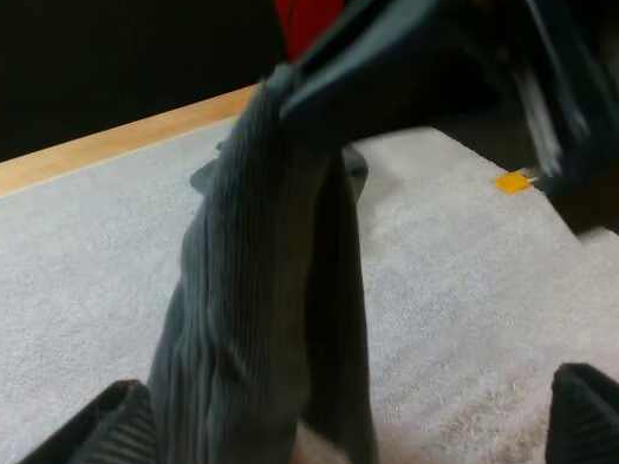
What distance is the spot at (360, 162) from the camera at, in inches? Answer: about 28.8 inches
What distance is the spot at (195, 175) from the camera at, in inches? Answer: about 28.8 inches
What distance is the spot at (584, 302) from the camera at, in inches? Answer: about 25.0 inches
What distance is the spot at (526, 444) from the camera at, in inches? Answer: about 20.2 inches
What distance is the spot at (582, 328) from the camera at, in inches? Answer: about 24.0 inches
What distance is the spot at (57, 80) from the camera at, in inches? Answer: about 40.9 inches
